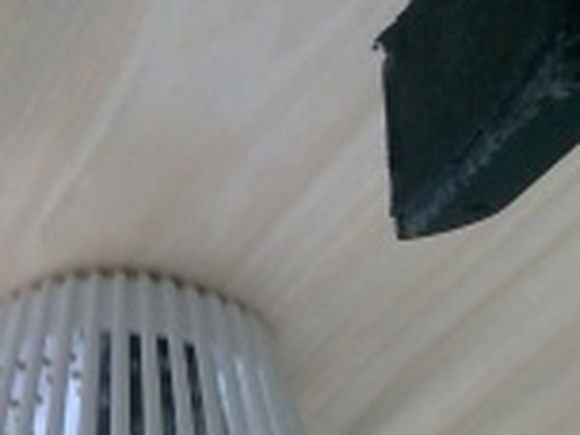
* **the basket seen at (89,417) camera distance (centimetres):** 20
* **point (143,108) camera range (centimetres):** 22
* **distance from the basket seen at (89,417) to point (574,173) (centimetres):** 16
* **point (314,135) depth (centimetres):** 24
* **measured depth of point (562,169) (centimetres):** 26
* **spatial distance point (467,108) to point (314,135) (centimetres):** 16
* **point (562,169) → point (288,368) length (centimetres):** 11
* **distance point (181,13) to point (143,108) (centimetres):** 3
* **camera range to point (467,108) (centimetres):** 8
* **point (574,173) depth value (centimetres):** 26
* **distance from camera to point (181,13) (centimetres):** 21
